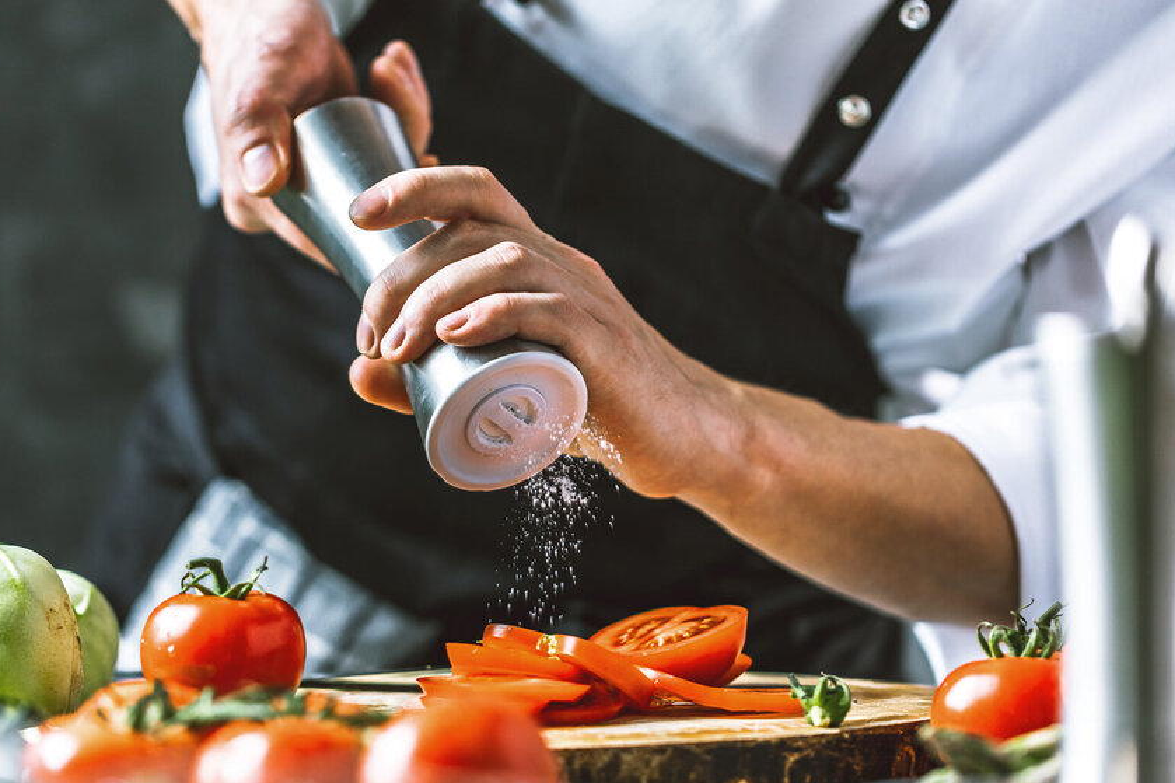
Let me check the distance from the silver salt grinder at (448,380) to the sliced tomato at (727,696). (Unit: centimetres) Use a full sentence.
In the real scene, the silver salt grinder at (448,380) and the sliced tomato at (727,696) are separated by 15.6 centimetres, point to point.
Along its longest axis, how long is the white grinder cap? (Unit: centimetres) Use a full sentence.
The longest side of the white grinder cap is approximately 5.8 centimetres.
